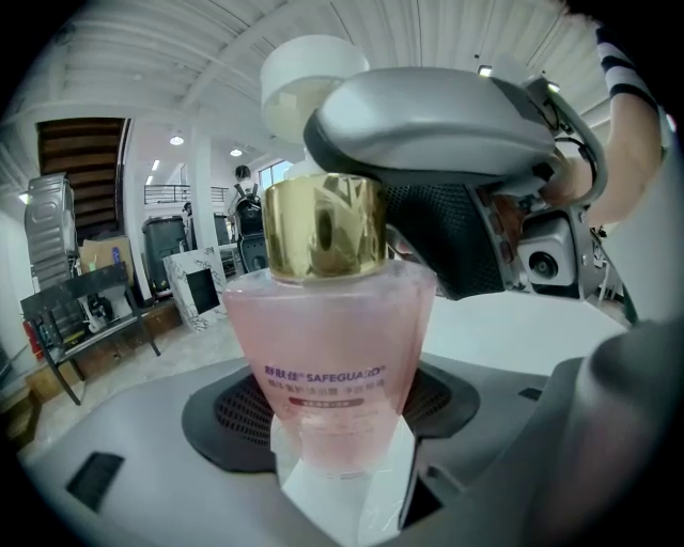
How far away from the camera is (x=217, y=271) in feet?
4.89

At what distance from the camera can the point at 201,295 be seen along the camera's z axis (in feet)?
4.30

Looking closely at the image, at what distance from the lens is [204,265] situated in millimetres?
1346

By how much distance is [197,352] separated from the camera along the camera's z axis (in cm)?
97.9

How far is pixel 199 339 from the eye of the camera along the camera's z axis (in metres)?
1.15

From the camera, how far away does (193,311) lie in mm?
1224

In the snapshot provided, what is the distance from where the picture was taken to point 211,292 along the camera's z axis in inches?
55.69

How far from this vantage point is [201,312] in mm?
1298
